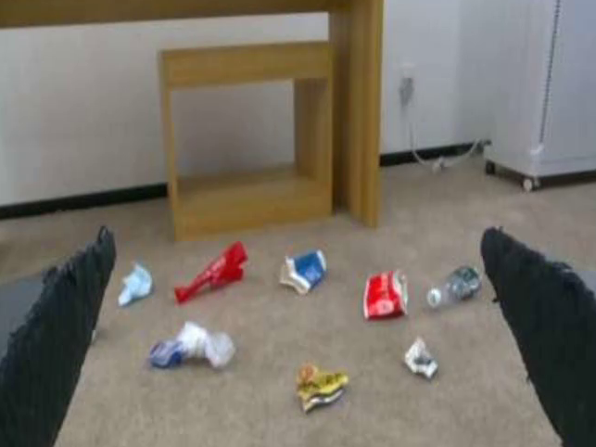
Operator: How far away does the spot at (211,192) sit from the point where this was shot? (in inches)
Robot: About 65.5 in
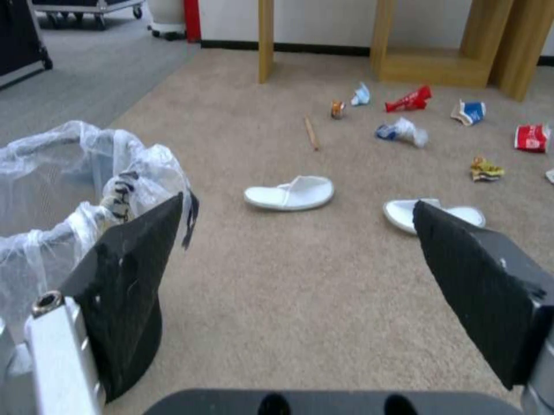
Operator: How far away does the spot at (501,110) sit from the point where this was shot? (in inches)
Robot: About 51.4 in
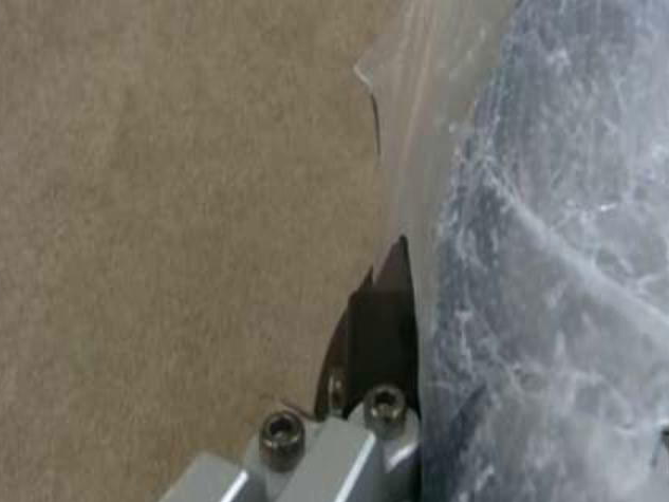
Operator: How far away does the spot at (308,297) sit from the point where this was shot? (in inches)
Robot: About 17.0 in
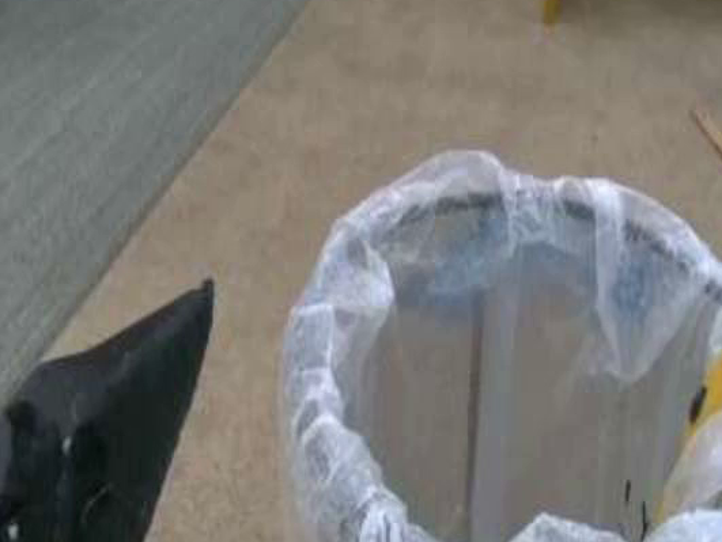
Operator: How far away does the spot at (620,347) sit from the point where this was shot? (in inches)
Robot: About 14.0 in
